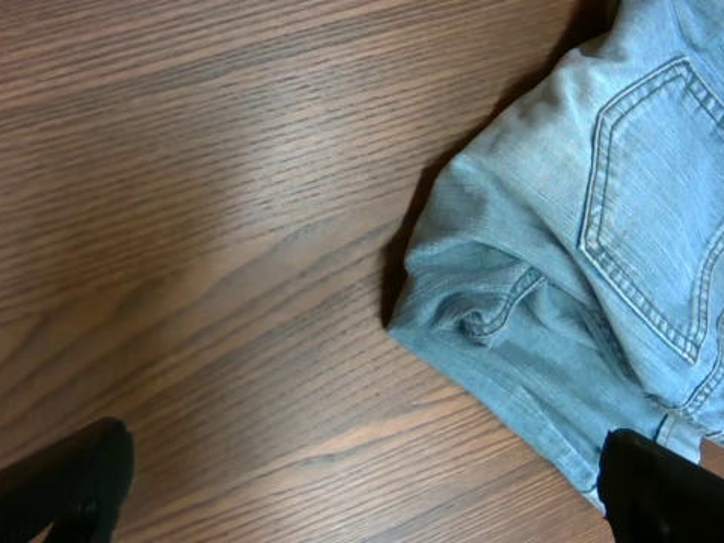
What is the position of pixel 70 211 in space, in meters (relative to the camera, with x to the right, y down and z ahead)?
(-0.138, -0.028, 0.233)

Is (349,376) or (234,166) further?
(349,376)

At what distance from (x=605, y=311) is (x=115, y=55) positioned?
280 millimetres

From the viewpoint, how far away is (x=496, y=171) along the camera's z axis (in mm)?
254

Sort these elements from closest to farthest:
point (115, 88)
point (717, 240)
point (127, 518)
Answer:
1. point (115, 88)
2. point (127, 518)
3. point (717, 240)

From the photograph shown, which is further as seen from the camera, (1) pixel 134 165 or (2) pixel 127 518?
(2) pixel 127 518

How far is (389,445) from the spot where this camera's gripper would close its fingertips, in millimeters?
210

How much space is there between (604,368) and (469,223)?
0.131 meters

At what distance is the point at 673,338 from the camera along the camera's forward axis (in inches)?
10.74

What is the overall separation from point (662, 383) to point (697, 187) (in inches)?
4.66

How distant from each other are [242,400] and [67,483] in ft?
0.640

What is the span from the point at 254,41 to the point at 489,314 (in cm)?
18.4

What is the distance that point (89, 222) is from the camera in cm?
23.5

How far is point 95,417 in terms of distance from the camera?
24.9 cm

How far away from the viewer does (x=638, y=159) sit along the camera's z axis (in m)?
0.270

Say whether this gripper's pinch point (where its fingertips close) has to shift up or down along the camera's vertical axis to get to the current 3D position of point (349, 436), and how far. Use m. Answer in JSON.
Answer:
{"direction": "down", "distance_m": 0.062}

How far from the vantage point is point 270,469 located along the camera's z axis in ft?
0.906

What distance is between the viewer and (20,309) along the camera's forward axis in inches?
9.19

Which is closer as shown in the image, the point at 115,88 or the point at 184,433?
the point at 115,88

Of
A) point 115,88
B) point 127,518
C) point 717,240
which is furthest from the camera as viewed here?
point 717,240

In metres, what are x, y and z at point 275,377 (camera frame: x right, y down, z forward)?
(-0.047, 0.058, 0.269)

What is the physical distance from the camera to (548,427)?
294 mm

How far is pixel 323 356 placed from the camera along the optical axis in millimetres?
274

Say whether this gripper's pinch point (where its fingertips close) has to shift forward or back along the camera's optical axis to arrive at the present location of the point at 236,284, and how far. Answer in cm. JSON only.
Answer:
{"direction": "forward", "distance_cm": 16.1}

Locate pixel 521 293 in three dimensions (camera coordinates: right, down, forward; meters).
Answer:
(0.089, 0.012, 0.271)

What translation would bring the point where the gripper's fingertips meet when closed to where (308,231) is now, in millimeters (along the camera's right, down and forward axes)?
(-29, -55, 166)

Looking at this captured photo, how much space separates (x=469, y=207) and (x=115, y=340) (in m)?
0.193
